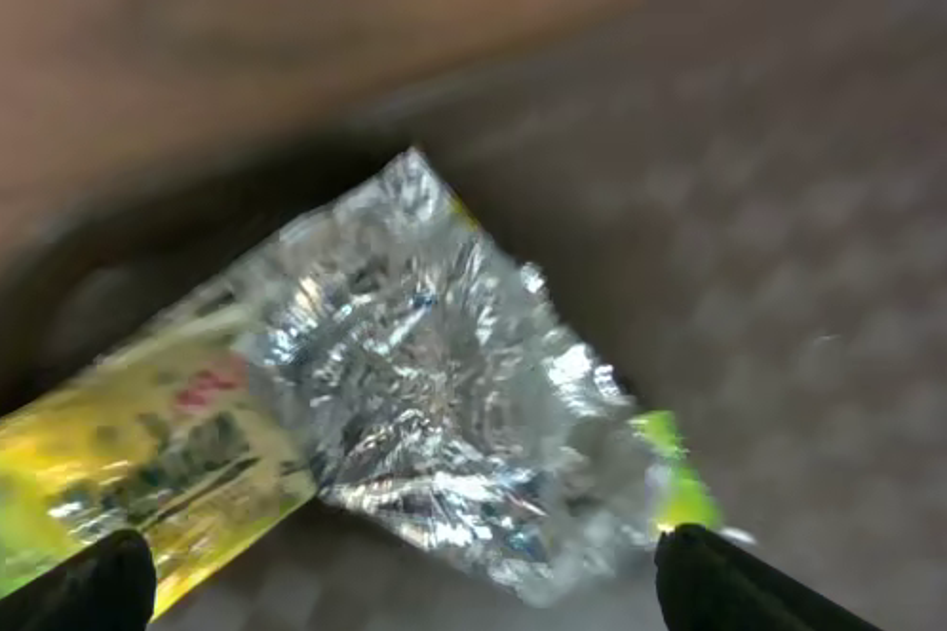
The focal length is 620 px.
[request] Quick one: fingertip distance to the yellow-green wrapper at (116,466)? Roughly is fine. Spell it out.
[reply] sixty-seven millimetres
